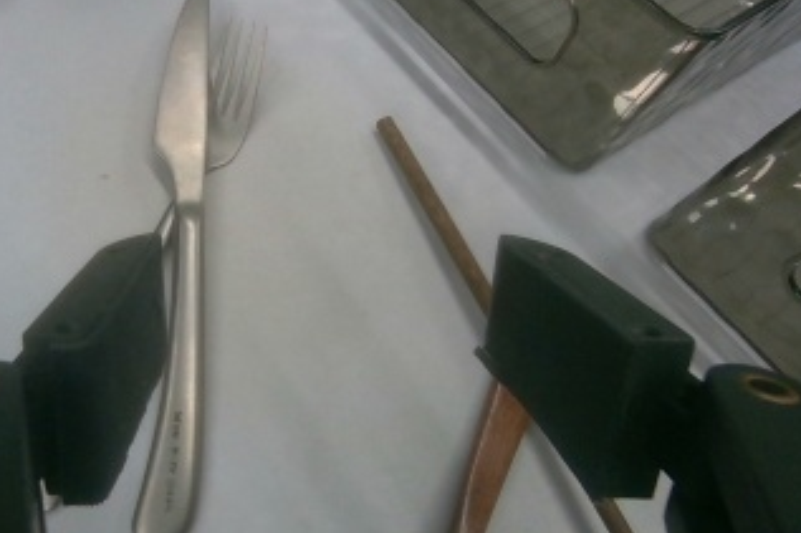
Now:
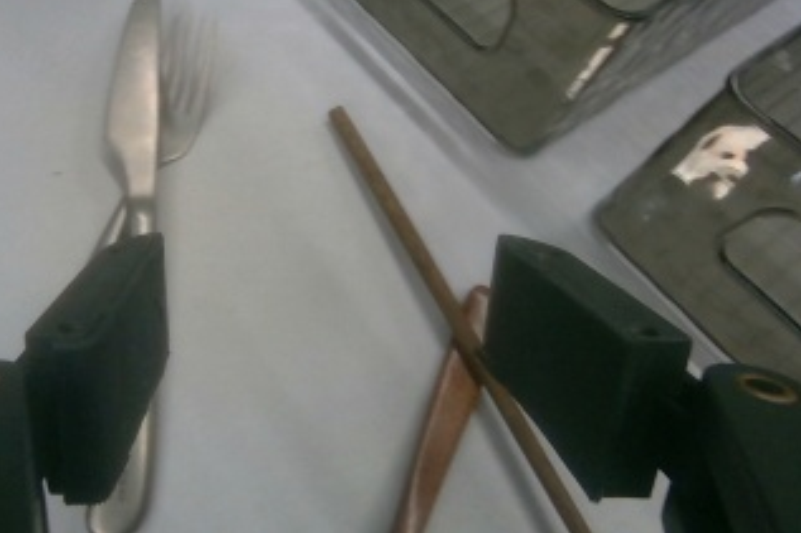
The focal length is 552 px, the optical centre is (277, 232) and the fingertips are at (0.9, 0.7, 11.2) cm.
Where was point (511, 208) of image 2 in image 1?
[561, 224]
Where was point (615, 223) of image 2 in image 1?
[670, 243]
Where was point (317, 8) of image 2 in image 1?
[364, 17]
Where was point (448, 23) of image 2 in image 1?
[502, 35]
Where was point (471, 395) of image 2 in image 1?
[520, 416]
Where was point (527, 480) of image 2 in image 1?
[580, 505]
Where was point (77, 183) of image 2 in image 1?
[124, 187]
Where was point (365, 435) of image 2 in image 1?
[413, 453]
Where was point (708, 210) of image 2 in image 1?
[775, 234]
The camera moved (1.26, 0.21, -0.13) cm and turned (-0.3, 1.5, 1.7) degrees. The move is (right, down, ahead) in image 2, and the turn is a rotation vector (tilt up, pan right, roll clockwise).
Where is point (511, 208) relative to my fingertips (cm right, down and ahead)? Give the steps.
Same point in image 1: (561, 224)
Lens distortion: small
Without the rotation = (561, 224) rotated by (0.3, -1.5, -1.7) degrees = (543, 213)
Shift in x = 543 - 511 = 32 px
Pixels from centre = 543 - 277 = 266 px
Depth = (focal length * move right - pixels from centre * move ahead) / shift = (552 * 1.26 - 266 * (-0.13)) / 32 = (695.52 - (-34.58)) / 32 = 730.1 / 32 = 22.8 cm
Right of the camera = (x - centre x) * depth / focal length = (511 - 277) * 22.8 / 552 = 9.7 cm
Down from the camera = (y - centre y) * depth / focal length = (208 - 232) * 22.8 / 552 = -1.0 cm
From the fingertips = (right, down, depth) - fingertips = (9.7, -1.0, 22.8) - (0.9, 0.7, 11.2) = (8.8, -1.7, 11.6) cm
Would the fingertips close on that exact spot? no
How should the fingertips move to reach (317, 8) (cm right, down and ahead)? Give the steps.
Same point in image 1: (364, 17)
Lens distortion: small
Without the rotation = (364, 17) rotated by (0.3, -1.5, -1.7) degrees = (343, 12)
Shift in x = 343 - 317 = 26 px
Pixels from centre = 343 - 277 = 66 px
Depth = (focal length * move right - pixels from centre * move ahead) / shift = (552 * 1.26 - 66 * (-0.13)) / 26 = (695.52 - (-8.58)) / 26 = 704.1 / 26 = 27.1 cm
Right of the camera = (x - centre x) * depth / focal length = (317 - 277) * 27.1 / 552 = 2.0 cm
Down from the camera = (y - centre y) * depth / focal length = (8 - 232) * 27.1 / 552 = -11.0 cm
From the fingertips = (right, down, depth) - fingertips = (2.0, -11.0, 27.1) - (0.9, 0.7, 11.2) = (1.1, -11.7, 15.9) cm
Would the fingertips close on that exact spot? no
